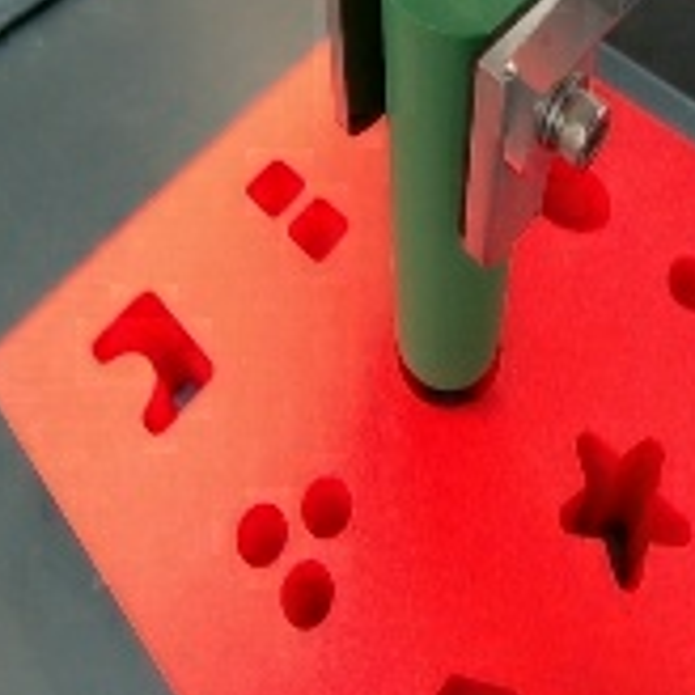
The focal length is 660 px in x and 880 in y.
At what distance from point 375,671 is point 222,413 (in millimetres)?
79

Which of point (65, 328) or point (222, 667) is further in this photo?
point (65, 328)

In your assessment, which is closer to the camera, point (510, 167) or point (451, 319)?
point (510, 167)

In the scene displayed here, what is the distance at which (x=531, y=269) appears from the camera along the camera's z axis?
0.229 m

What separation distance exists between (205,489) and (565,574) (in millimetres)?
109

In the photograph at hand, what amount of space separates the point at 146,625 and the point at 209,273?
0.307 feet

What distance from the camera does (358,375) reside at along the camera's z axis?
0.220 meters

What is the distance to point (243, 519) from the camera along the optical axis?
20.5 centimetres

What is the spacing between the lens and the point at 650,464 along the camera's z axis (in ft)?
0.661

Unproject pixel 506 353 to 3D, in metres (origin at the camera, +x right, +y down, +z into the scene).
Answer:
(0.053, 0.002, 0.217)

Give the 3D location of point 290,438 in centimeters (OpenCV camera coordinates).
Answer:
(-1.8, 2.1, 21.4)

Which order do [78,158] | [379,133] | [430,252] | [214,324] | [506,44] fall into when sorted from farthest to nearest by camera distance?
[78,158]
[379,133]
[214,324]
[430,252]
[506,44]

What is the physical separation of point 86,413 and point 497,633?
0.141m

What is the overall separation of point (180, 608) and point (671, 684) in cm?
13.5

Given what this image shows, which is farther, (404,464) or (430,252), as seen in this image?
(404,464)

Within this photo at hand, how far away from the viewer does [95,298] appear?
24.7 centimetres

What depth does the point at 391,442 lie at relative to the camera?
209 mm

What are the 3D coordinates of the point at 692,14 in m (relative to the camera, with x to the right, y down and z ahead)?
(0.167, -0.121, 0.299)

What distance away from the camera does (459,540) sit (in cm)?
19.4

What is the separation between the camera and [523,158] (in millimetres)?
119

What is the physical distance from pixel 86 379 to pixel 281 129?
0.345ft

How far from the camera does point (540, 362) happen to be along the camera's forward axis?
0.702 ft

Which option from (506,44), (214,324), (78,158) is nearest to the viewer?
(506,44)
